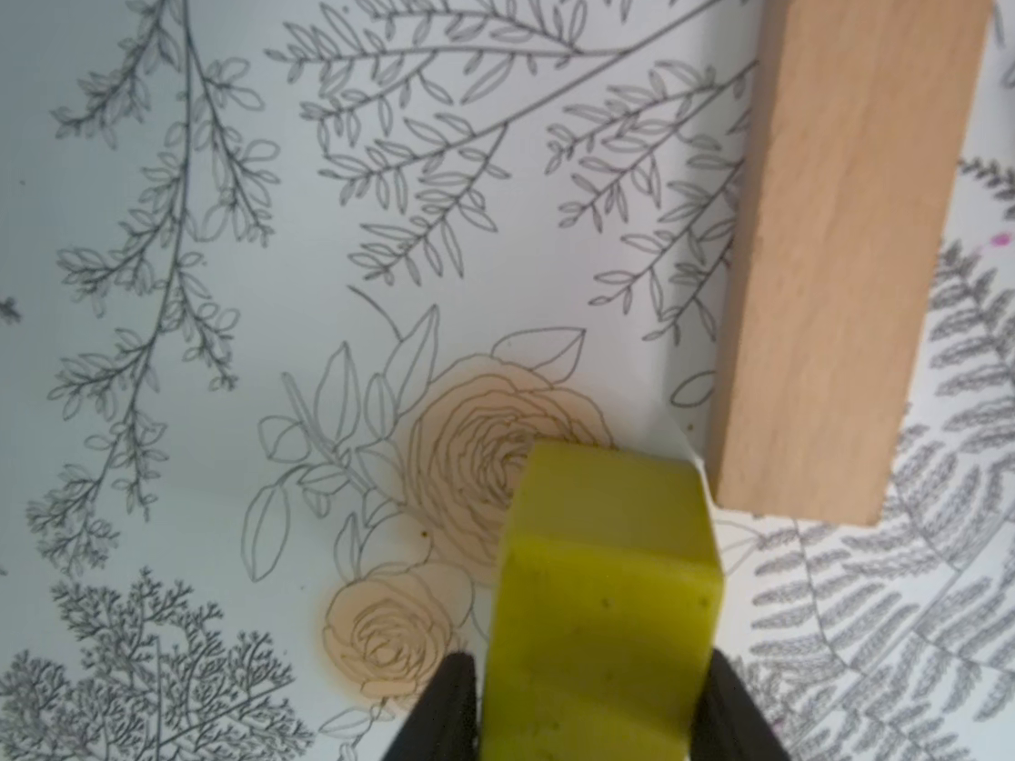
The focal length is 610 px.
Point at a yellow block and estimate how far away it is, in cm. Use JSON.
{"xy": [608, 587], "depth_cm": 7.7}
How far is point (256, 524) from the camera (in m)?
0.116
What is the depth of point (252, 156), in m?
0.099
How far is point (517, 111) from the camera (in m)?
0.094
